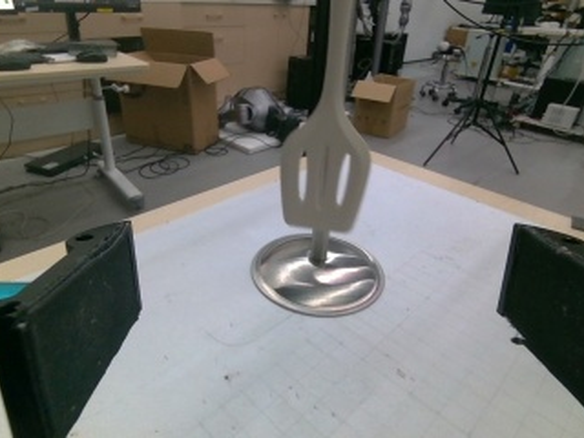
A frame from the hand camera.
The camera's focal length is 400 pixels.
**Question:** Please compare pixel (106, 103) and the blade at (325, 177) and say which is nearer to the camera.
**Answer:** blade at (325, 177)

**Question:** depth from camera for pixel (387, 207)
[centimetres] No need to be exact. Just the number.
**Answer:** 60

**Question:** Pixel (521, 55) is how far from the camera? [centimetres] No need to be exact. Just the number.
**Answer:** 398

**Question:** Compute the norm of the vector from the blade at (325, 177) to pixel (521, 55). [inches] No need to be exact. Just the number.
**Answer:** 179

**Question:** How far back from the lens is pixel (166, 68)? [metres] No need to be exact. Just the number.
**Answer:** 2.09

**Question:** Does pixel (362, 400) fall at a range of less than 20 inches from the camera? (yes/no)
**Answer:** Yes.

